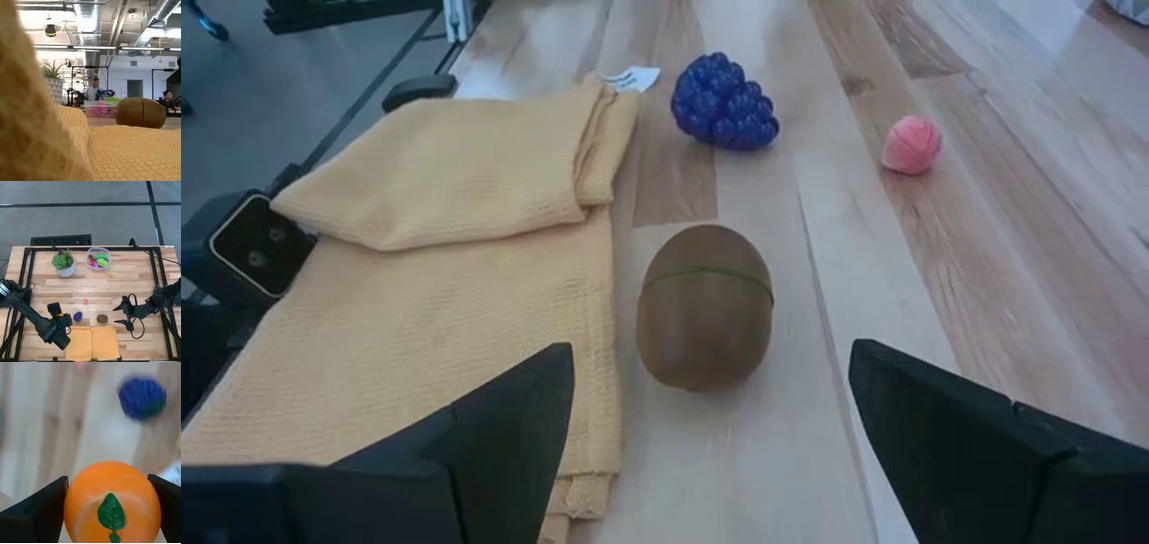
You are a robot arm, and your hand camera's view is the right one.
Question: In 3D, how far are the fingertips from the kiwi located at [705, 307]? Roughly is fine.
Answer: about 6 cm

